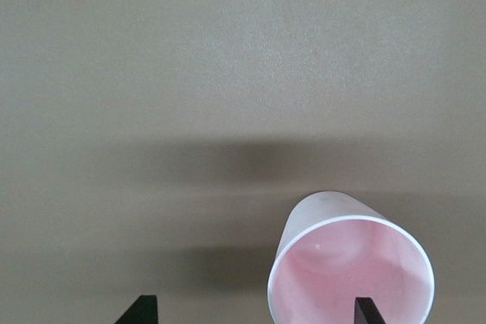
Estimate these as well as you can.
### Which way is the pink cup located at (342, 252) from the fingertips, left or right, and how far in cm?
5.4 cm right

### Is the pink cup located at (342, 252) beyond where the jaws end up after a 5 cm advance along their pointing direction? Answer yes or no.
yes

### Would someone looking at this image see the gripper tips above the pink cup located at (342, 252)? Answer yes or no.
no

